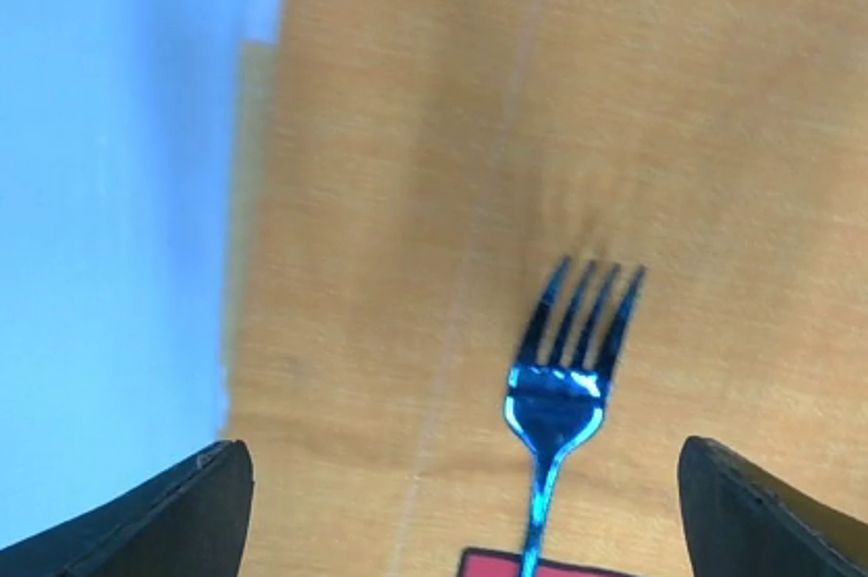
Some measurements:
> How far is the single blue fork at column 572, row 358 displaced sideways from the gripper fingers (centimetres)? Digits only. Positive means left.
-2.5
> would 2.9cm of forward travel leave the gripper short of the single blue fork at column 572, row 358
Yes.
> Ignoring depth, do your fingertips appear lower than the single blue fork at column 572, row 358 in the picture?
Yes.
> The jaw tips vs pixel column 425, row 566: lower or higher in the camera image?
Higher.
